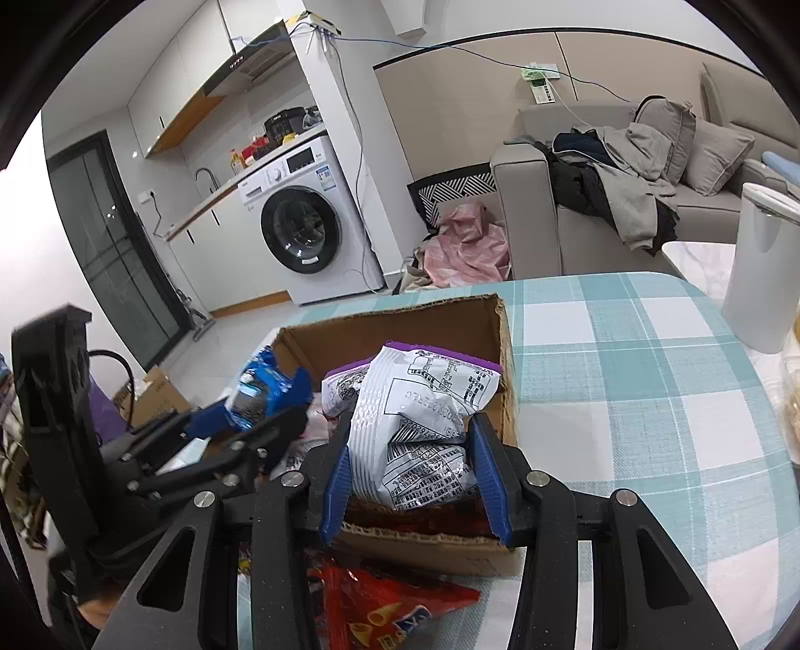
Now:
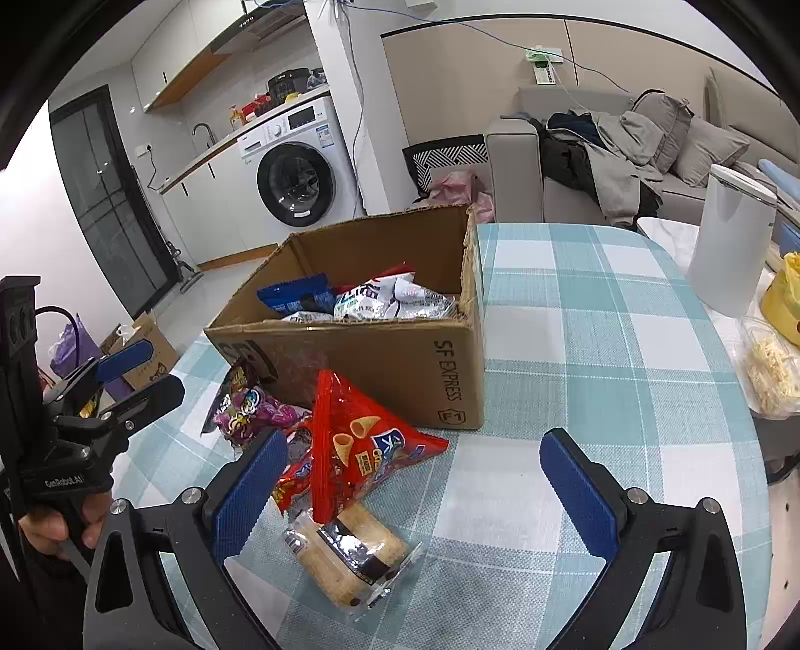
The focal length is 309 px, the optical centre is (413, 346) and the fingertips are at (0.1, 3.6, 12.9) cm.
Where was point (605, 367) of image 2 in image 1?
[656, 478]
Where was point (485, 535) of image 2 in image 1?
out of view
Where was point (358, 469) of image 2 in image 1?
[380, 647]
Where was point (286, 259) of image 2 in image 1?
[286, 356]
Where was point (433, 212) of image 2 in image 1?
[453, 305]
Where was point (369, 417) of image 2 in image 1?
[388, 605]
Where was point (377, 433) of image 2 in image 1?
[399, 618]
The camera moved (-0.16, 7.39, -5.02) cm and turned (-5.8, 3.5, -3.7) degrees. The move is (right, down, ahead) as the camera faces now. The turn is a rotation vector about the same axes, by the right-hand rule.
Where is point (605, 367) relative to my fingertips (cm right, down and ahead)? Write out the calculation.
In image 1: (656, 478)
Lens distortion: too large to triangulate
Depth ~ 23.0 cm
Right of the camera ~ 16.6 cm
Down from the camera ~ 1.9 cm
From the fingertips = (right, down, depth) - fingertips = (16.6, 1.9, 23.0) - (0.1, 3.6, 12.9) = (16.5, -1.7, 10.1) cm
Would the fingertips close on that exact spot? no
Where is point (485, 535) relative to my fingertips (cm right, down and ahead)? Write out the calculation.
In image 1: out of view, so can't triangulate
Depth ~ 16.2 cm
Right of the camera ~ 4.4 cm
Down from the camera ~ 11.8 cm
From the fingertips = (right, down, depth) - fingertips = (4.4, 11.8, 16.2) - (0.1, 3.6, 12.9) = (4.3, 8.2, 3.3) cm
Would the fingertips close on that exact spot? no
